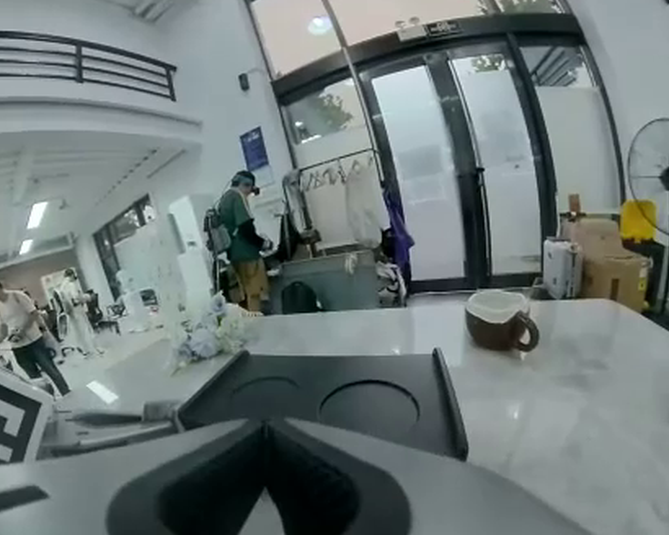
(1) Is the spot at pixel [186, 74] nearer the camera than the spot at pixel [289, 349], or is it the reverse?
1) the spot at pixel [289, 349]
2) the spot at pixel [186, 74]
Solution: 1)
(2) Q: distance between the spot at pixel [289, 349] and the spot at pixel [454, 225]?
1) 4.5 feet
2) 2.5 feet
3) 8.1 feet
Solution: 3)
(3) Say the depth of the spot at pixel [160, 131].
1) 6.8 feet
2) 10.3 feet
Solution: 1)
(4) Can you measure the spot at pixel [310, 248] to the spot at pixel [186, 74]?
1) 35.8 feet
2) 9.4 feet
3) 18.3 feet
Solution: 2)
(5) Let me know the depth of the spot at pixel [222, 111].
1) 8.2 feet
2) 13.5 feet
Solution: 1)
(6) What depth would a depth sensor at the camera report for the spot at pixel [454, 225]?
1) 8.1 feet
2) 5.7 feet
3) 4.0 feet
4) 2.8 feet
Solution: 1)
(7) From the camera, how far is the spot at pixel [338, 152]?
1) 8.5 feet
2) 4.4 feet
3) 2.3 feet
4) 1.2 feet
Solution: 1)
